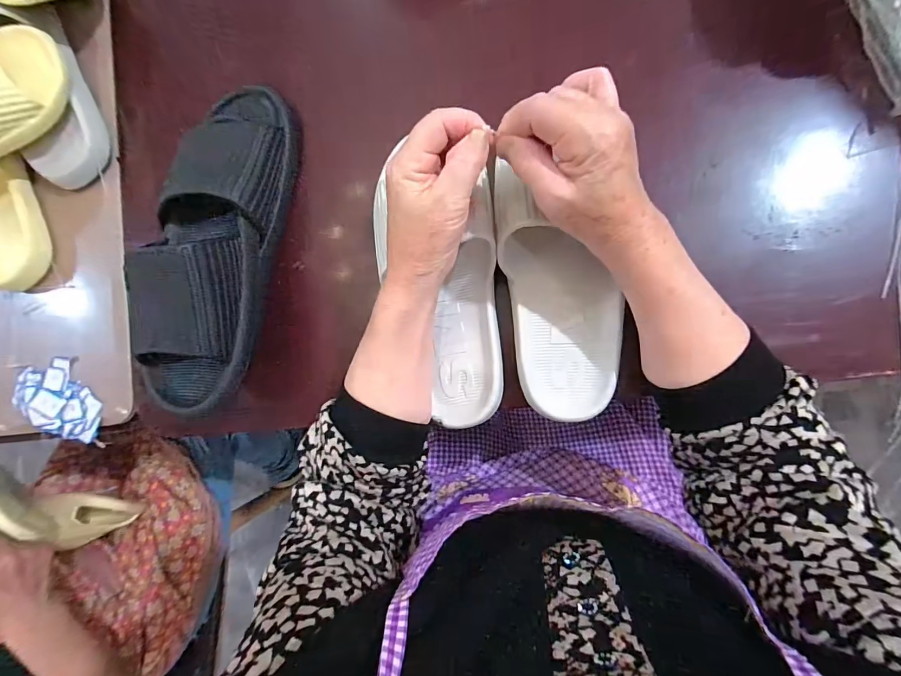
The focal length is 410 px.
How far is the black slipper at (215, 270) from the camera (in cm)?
36.2
